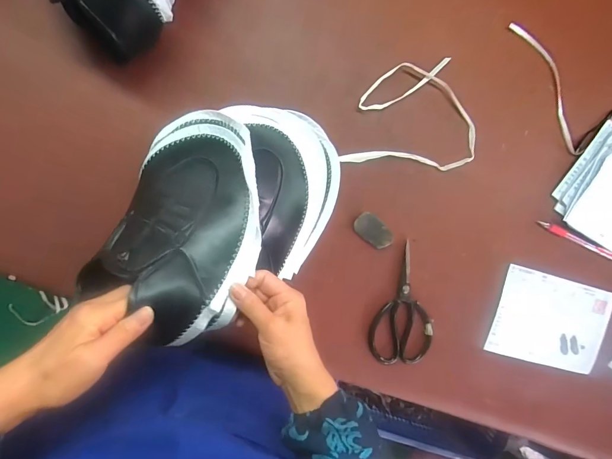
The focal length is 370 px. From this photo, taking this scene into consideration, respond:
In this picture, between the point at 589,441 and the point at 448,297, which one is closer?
the point at 448,297

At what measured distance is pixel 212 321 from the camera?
0.390m

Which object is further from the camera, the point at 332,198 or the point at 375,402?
the point at 375,402

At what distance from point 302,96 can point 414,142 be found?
186 millimetres

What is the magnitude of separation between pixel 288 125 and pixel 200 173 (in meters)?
0.151

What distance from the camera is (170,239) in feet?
1.262

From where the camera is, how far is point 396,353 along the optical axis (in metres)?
0.579

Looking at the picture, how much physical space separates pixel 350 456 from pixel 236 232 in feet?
0.808

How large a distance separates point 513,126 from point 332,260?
14.31 inches

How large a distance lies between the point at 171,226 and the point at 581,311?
68.7 cm

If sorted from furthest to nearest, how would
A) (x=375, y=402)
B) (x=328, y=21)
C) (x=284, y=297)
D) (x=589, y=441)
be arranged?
(x=375, y=402), (x=589, y=441), (x=328, y=21), (x=284, y=297)

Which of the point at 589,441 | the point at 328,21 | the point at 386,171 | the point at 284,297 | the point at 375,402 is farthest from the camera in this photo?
the point at 375,402

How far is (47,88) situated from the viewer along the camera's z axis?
60.1cm

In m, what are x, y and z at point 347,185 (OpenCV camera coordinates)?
(0.062, -0.065, 0.546)

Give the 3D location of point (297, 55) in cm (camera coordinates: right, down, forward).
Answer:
(-1.1, -24.2, 50.9)

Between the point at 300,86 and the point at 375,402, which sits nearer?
the point at 300,86

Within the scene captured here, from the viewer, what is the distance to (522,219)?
59.0cm

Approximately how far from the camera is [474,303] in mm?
594

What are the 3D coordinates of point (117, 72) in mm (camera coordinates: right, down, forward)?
(-264, -220, 511)

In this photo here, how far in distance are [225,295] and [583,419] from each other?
3.032ft

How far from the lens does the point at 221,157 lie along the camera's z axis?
1.402 ft

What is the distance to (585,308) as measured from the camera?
637 millimetres

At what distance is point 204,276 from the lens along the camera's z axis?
378 mm
